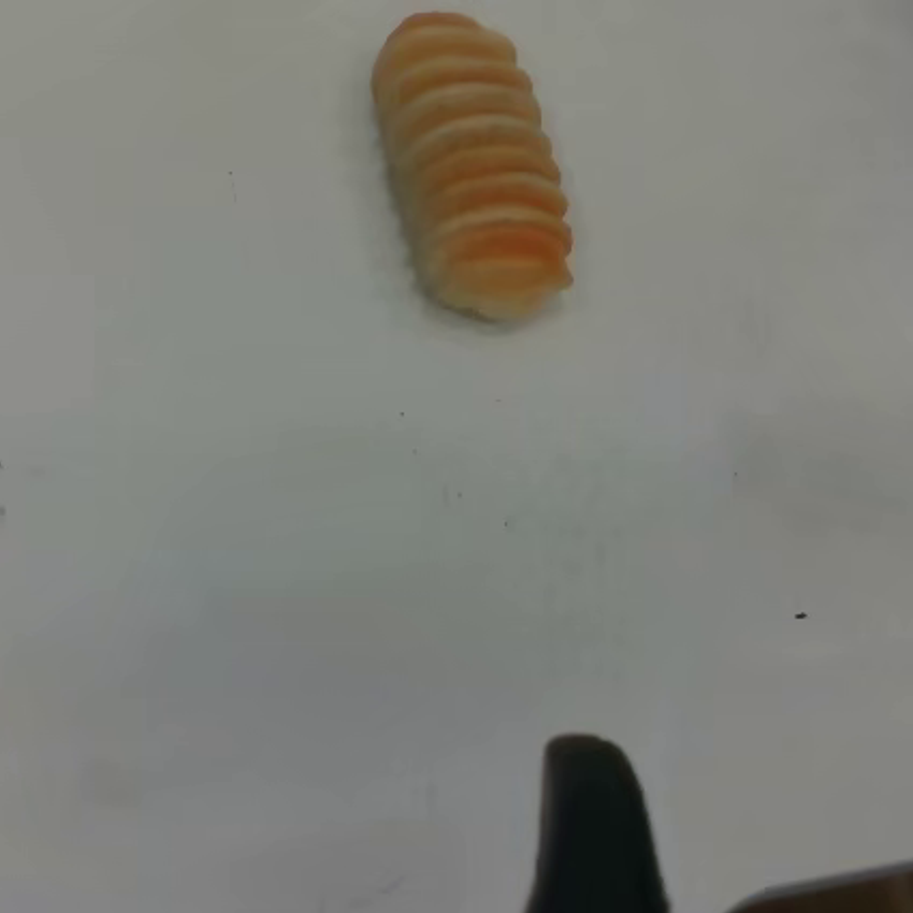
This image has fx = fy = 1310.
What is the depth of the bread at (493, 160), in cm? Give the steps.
Physical size ≈ 6.7 cm
Endpoints: (392, 190), (551, 143)
Size in the image = √((551 − 392)² + (190 − 143)²) = 166 px
Distance from the camera = focal length × physical size / size in the image = 1310 × 6.7 / 166 = 52.9 cm
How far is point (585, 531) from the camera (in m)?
0.482
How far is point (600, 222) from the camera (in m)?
0.547
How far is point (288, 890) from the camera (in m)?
0.426
